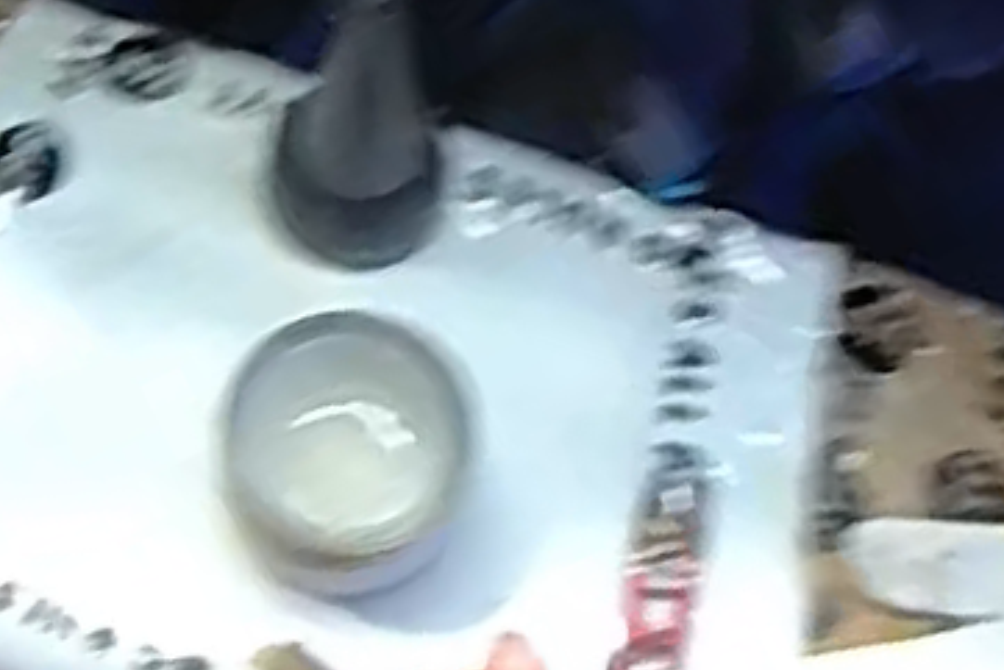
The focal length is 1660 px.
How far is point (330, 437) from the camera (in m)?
0.522
